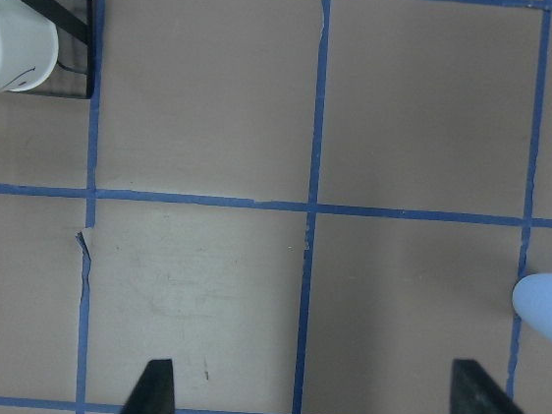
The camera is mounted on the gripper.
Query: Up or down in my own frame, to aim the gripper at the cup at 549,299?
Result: down
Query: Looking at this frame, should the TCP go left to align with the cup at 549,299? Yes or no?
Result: no
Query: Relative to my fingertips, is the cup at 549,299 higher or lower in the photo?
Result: higher
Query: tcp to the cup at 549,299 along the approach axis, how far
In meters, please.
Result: 0.268 m
